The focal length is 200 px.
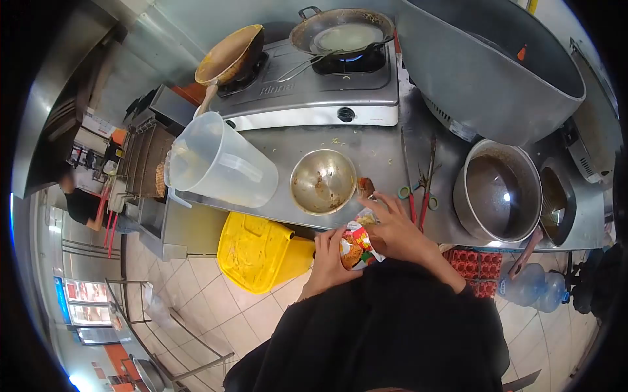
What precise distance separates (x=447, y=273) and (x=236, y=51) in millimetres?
935

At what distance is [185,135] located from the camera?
427mm

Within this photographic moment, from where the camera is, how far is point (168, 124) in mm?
696

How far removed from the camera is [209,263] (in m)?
1.596

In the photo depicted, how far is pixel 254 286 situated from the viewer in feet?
2.811

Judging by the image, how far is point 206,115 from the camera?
0.404m

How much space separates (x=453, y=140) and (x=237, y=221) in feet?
3.197

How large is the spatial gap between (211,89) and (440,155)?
71.4 cm

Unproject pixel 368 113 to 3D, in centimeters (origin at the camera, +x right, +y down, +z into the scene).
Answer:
(13.8, -21.3, 47.8)

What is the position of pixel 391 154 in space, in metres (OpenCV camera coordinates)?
(0.205, -0.110, 0.499)

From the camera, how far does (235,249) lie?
97.6 centimetres

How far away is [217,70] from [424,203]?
0.829 meters

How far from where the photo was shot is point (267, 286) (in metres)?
0.843

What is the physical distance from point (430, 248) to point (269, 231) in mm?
737

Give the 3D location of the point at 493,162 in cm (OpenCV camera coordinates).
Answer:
(44.1, -8.4, 34.6)

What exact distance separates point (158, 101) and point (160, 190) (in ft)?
1.312

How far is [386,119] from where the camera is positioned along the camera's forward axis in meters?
0.471

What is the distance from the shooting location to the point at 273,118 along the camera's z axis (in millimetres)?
575

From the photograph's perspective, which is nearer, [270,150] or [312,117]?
[312,117]
